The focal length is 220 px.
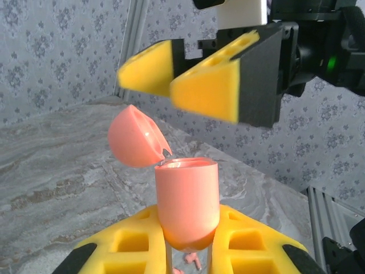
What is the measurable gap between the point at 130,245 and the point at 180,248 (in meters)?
0.02

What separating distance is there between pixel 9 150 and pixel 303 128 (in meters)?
0.73

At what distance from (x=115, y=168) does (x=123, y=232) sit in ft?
1.46

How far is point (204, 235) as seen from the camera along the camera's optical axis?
2.67 inches

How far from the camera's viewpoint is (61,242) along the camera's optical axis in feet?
1.06

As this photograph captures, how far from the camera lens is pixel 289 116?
0.66 m

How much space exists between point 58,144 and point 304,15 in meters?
0.50

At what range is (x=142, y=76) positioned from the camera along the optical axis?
20.7 centimetres

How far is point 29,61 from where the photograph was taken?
49.6cm

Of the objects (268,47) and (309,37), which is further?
(309,37)

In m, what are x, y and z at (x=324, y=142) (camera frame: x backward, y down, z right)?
(-0.647, 0.015, 0.405)

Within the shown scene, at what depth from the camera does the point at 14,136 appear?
18.44 inches

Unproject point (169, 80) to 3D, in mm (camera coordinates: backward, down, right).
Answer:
(-224, -57, -16)

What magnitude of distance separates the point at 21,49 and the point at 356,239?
2.449 ft

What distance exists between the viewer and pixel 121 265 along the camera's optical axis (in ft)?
0.18

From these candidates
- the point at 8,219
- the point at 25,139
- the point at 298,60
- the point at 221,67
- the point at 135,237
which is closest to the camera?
the point at 135,237

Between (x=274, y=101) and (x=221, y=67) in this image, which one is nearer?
(x=221, y=67)

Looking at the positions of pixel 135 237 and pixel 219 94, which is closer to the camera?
pixel 135 237

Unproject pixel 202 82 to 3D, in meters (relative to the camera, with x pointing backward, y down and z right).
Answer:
(-0.119, -0.029, 0.009)

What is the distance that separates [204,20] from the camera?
0.66 metres

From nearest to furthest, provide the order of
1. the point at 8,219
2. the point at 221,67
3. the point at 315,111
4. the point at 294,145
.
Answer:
the point at 221,67 < the point at 8,219 < the point at 315,111 < the point at 294,145

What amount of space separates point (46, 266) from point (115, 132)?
32.3 centimetres

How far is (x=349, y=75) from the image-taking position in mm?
210
